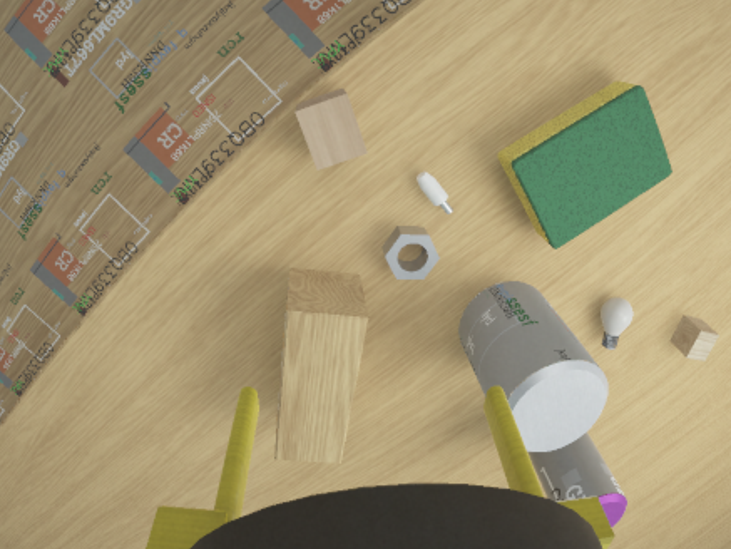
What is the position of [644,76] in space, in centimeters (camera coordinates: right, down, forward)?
(20.0, -14.4, 30.3)

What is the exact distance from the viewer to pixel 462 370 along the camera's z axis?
1.301 feet

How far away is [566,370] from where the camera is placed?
0.874ft

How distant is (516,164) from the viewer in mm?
293

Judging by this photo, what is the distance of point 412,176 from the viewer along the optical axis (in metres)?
0.323

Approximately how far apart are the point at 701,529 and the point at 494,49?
0.777 m

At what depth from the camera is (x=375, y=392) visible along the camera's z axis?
39.7cm

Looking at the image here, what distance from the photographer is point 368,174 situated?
320 millimetres

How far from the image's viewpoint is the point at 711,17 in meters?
0.284

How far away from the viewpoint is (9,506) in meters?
0.432

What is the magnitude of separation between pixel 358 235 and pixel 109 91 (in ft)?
2.443

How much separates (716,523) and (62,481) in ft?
3.037

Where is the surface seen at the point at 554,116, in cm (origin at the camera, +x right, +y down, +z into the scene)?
(12.8, -10.8, 31.2)
